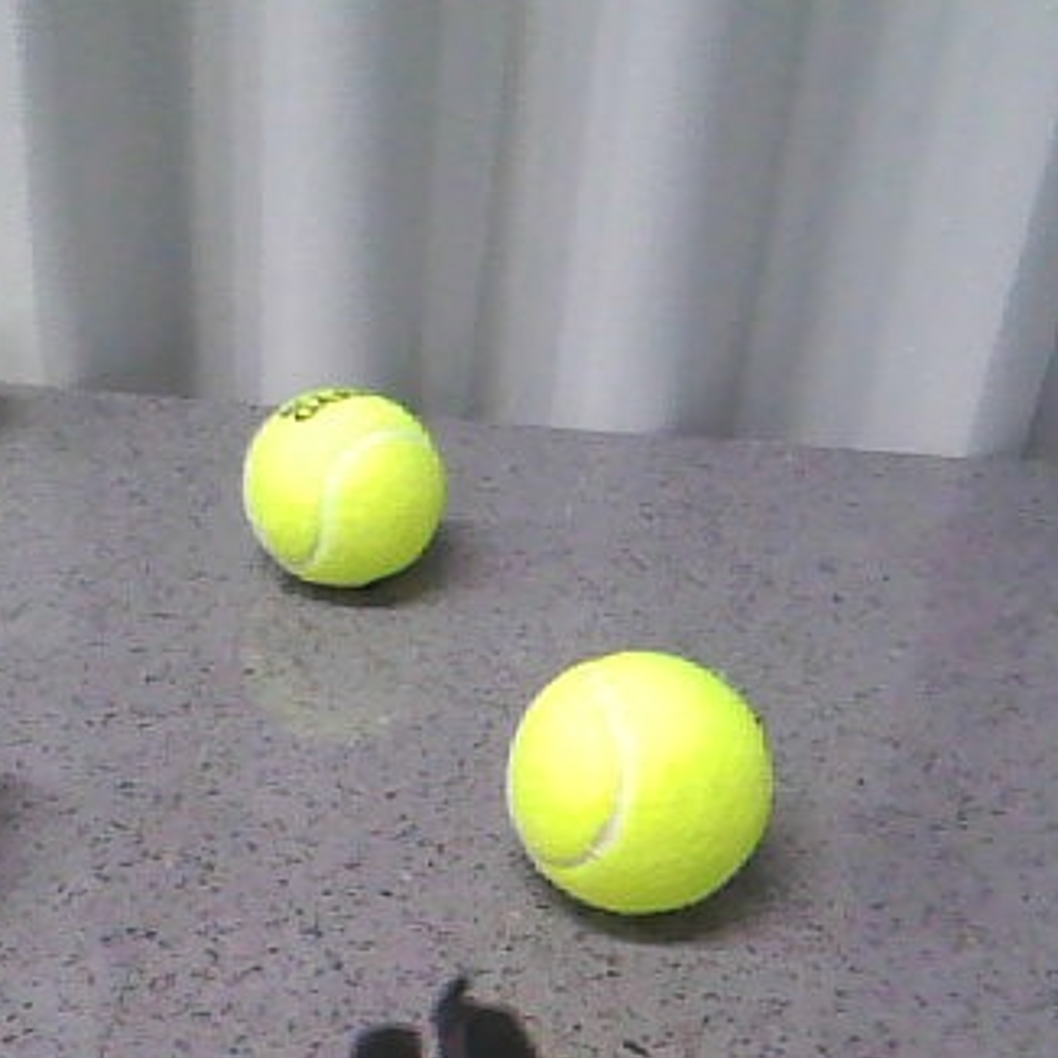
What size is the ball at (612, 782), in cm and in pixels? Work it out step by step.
Physical size ≈ 6.6 cm
Edges: (507, 782), (774, 782)
Apparent size = 774 - 507 = 267 px
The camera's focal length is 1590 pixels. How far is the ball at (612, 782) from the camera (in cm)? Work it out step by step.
Depth = focal length * physical size / apparent size = 1590 * 6.6 / 267 = 39.3 cm
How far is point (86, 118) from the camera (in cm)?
63.0
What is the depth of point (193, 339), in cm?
69.9
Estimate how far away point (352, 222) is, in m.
0.638
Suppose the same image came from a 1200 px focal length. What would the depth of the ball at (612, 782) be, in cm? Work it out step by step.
Depth = focal length * physical size / apparent size = 1200 * 6.6 / 267 = 29.7 cm
